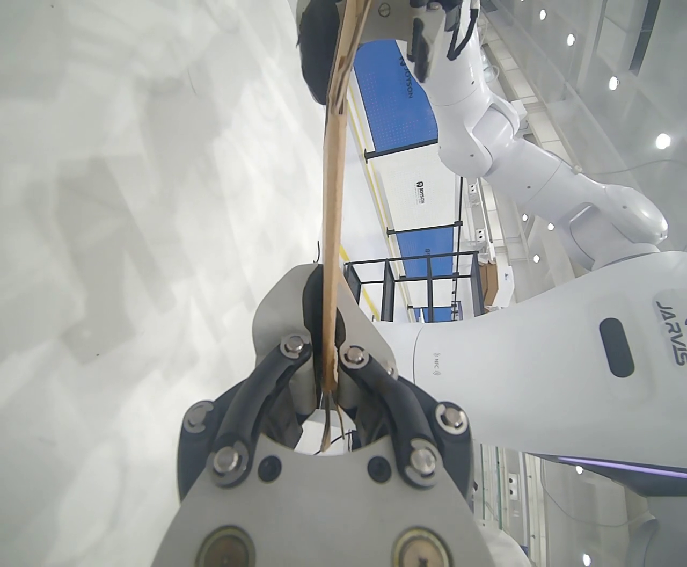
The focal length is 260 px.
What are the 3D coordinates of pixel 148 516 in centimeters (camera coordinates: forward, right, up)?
(17.1, -13.1, -16.6)

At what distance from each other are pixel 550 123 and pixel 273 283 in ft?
20.116

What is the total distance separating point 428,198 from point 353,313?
3802 mm

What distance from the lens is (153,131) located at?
0.635 ft

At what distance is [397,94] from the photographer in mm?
2554

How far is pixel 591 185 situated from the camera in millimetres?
390

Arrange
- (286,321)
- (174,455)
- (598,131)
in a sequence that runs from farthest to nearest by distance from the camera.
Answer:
(598,131) → (174,455) → (286,321)

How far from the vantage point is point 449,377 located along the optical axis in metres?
0.405

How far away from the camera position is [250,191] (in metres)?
0.308

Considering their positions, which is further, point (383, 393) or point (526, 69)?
point (526, 69)

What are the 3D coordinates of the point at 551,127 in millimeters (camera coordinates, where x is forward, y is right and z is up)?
(4105, 3841, 2759)

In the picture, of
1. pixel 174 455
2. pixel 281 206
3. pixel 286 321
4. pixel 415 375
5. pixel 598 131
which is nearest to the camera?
pixel 286 321

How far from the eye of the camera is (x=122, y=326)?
0.169 metres

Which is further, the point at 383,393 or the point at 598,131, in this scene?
the point at 598,131

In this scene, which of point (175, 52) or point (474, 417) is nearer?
point (175, 52)

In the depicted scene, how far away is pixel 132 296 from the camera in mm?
176

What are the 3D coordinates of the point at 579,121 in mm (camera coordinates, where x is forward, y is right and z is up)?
(3639, 3935, 2599)

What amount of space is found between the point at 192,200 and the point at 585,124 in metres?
5.794

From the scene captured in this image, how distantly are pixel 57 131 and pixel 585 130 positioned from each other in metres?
5.820

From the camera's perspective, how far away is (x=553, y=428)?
0.294 meters

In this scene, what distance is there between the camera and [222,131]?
26.4 centimetres

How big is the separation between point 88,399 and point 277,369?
5.87 inches

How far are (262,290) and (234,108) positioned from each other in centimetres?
21.2
